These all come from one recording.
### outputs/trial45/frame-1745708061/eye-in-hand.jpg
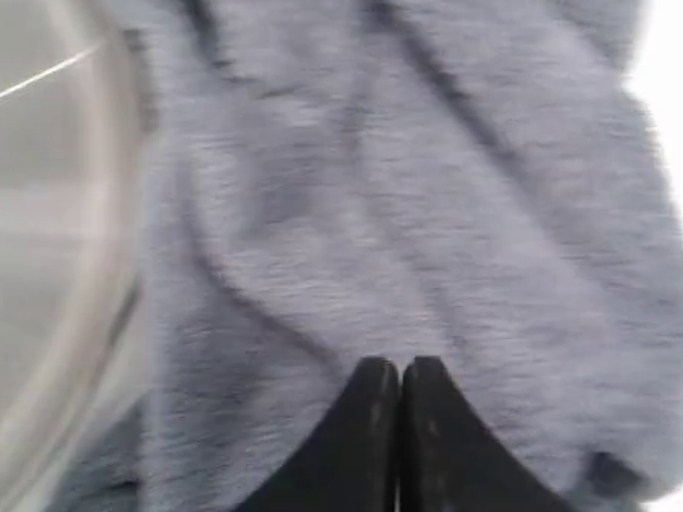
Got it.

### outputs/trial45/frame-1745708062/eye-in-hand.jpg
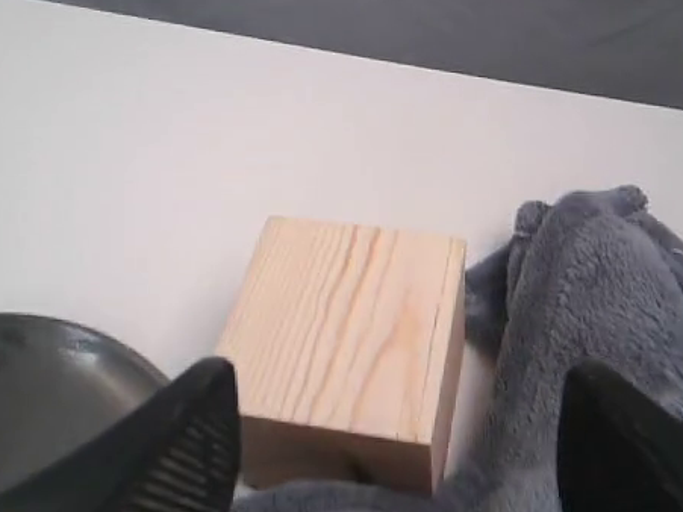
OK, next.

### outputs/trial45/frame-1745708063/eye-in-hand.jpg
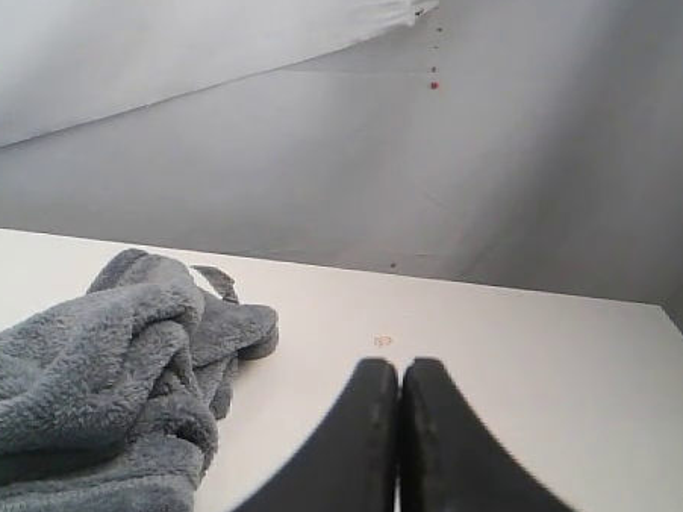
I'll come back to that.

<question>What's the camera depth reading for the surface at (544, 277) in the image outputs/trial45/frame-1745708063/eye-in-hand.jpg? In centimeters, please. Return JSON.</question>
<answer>{"answer_cm": 106.6}</answer>
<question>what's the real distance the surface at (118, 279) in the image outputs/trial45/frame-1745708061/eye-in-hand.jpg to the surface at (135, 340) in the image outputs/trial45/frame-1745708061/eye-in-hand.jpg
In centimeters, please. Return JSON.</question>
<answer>{"answer_cm": 1.9}</answer>
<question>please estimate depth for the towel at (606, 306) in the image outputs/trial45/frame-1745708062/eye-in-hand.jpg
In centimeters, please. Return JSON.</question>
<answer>{"answer_cm": 27.6}</answer>
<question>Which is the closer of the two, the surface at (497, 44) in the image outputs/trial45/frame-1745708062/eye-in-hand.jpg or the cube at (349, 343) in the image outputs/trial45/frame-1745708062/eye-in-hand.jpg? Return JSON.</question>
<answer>{"answer": "cube at (349, 343) in the image outputs/trial45/frame-1745708062/eye-in-hand.jpg"}</answer>
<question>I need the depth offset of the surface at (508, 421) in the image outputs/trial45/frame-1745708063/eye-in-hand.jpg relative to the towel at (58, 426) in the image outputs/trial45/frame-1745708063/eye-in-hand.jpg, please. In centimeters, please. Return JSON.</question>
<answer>{"answer_cm": 18.5}</answer>
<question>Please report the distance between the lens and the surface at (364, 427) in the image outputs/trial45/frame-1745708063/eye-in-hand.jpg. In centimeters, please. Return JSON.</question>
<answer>{"answer_cm": 9.2}</answer>
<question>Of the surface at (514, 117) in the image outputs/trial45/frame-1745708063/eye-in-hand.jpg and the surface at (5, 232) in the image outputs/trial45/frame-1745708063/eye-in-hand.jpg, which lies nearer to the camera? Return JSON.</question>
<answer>{"answer": "surface at (5, 232) in the image outputs/trial45/frame-1745708063/eye-in-hand.jpg"}</answer>
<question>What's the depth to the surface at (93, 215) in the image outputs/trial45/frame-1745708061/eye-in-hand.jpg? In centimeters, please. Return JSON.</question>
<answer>{"answer_cm": 22.7}</answer>
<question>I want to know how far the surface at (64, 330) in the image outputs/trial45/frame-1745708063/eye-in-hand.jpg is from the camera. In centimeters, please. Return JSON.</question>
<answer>{"answer_cm": 37.8}</answer>
